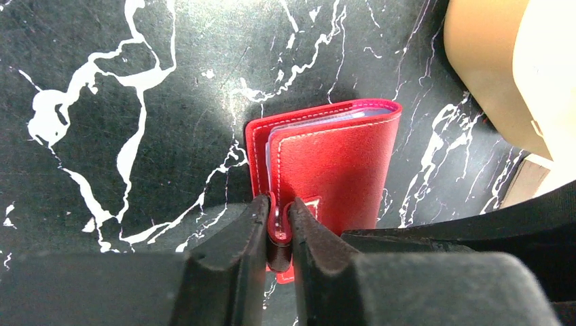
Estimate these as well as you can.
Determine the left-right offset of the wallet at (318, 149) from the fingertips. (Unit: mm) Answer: right 19
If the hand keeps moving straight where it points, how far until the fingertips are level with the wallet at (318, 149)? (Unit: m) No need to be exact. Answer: 0.01
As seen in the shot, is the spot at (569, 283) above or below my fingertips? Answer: below
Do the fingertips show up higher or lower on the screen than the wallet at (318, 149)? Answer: lower
